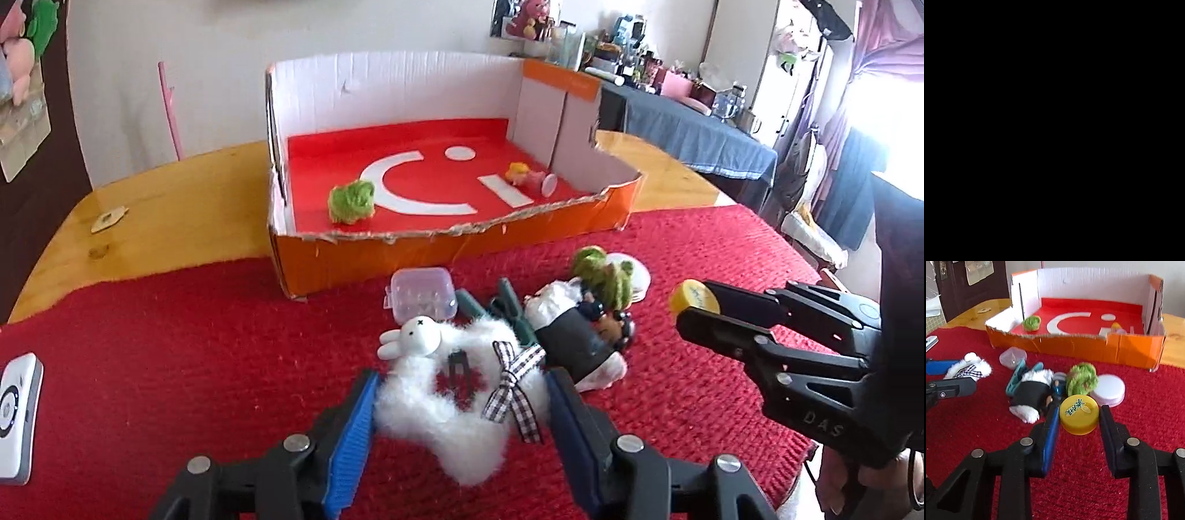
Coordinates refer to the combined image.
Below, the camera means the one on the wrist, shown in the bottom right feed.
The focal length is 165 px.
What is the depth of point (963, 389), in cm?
13.3
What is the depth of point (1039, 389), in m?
0.169
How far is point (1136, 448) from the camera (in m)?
0.071
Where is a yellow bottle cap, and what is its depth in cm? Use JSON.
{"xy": [1079, 414], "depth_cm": 11.4}
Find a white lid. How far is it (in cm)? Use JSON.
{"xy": [1109, 393], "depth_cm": 16.9}
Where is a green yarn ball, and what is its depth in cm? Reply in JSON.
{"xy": [1081, 379], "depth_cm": 16.7}
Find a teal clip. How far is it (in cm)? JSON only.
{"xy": [1015, 379], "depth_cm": 19.3}
